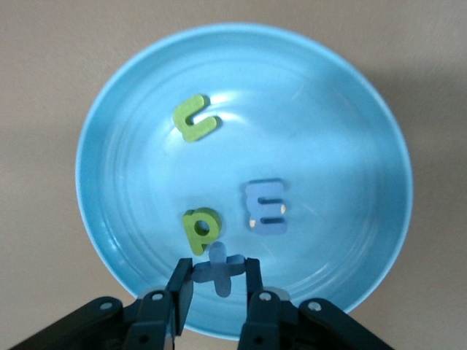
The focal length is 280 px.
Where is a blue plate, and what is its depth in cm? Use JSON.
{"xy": [350, 109], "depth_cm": 15.4}
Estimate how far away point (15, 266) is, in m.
0.243
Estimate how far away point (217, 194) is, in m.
0.191
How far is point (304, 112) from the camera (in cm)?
16.5
